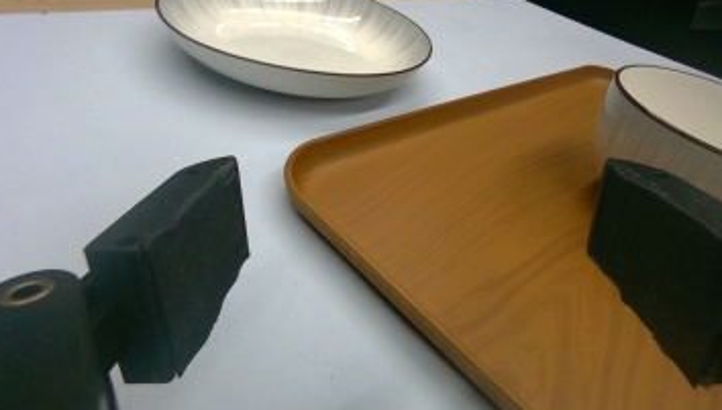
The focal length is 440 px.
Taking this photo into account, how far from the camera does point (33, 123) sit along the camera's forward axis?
20.9 centimetres

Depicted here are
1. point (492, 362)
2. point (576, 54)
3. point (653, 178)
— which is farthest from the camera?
point (576, 54)

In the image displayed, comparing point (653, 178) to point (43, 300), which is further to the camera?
point (653, 178)

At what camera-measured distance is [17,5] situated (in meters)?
0.354

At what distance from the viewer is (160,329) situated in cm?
7.0

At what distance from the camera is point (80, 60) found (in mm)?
265

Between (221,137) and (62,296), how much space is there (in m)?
0.173

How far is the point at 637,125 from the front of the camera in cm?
18.8

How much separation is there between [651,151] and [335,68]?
0.680 ft

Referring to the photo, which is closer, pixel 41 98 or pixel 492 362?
pixel 492 362

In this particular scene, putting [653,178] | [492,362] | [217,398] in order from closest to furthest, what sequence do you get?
[653,178] < [217,398] < [492,362]

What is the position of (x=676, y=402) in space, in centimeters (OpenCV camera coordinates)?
(11.1, 6.9, 14.7)

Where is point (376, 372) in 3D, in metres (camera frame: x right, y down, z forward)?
(0.005, 0.054, 0.142)

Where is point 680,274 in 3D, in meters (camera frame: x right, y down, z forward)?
(0.055, 0.012, 0.073)

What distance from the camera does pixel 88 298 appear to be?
68 mm

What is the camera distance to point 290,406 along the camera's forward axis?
12.8cm

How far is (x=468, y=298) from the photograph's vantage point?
17.0 cm

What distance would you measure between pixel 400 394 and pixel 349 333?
0.026 metres

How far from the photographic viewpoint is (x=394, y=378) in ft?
0.464

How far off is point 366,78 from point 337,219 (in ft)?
0.314

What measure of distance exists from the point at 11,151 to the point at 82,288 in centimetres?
16.6

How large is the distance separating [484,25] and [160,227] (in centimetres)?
50.9

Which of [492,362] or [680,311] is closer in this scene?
[680,311]
